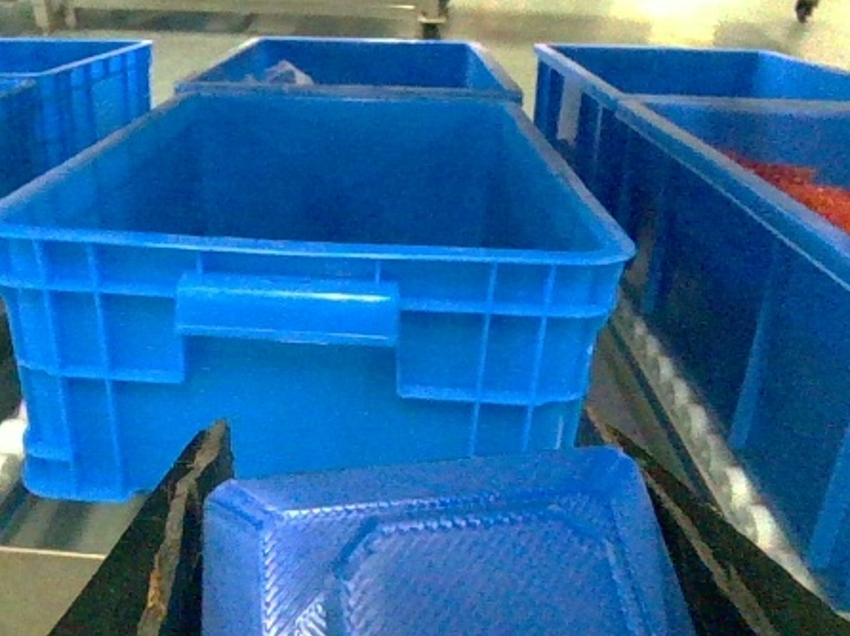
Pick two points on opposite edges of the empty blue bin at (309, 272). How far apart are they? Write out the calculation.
Actual size ≈ 30.1 cm
Opposite edges: (6, 309), (623, 235)
Size in the image = √((623 − 6)² + (309 − 235)²) = 621 px
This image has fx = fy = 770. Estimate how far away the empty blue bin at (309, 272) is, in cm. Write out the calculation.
Distance = focal length × actual size ÷ size in the image = 770 × 30.1 ÷ 621 = 37.3 cm
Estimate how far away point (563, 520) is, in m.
0.073
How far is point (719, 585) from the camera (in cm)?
6.5
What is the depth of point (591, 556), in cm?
7.0
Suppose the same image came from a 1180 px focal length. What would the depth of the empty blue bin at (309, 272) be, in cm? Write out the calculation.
Distance = focal length × actual size ÷ size in the image = 1180 × 30.1 ÷ 621 = 57.2 cm
